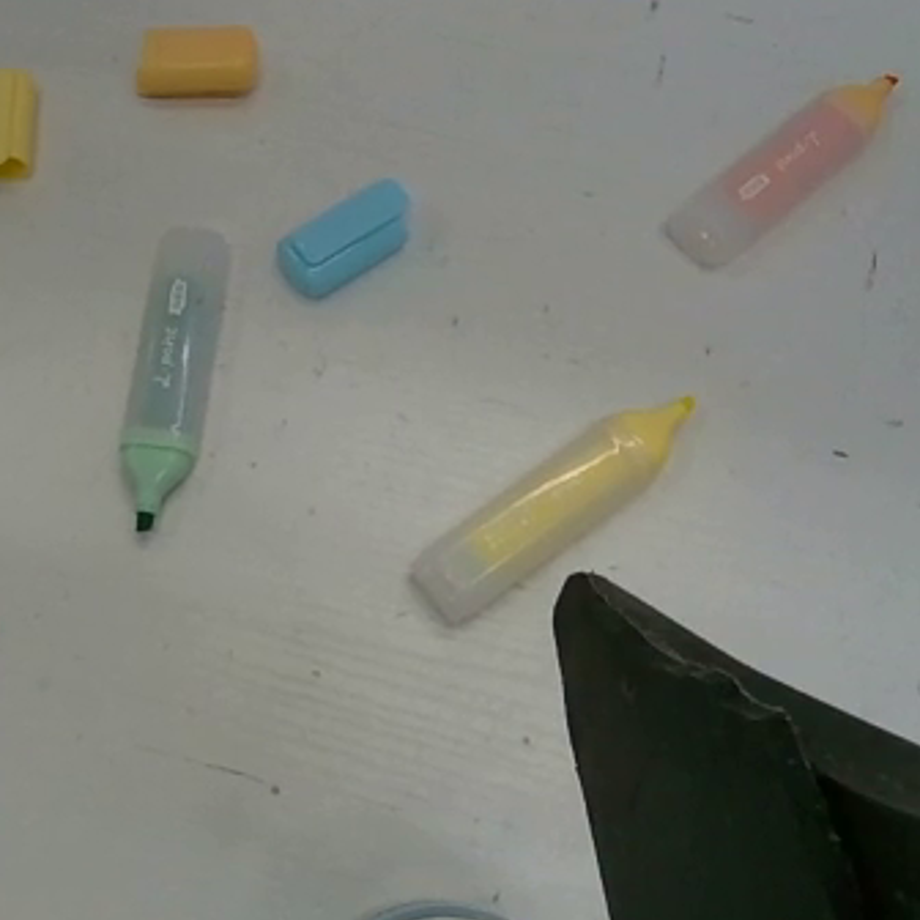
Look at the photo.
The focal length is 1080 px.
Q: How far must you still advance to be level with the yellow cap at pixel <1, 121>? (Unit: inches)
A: Close to 9.7 inches.
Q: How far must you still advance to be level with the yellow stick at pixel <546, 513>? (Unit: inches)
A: Close to 4.4 inches.
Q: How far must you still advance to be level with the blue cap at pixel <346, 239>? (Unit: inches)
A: Close to 7.8 inches.
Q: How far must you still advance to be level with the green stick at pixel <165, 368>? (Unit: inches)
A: Close to 6.2 inches.
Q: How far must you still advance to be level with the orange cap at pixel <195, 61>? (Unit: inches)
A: Close to 10.5 inches.
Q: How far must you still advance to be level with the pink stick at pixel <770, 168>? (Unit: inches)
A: Close to 8.9 inches.
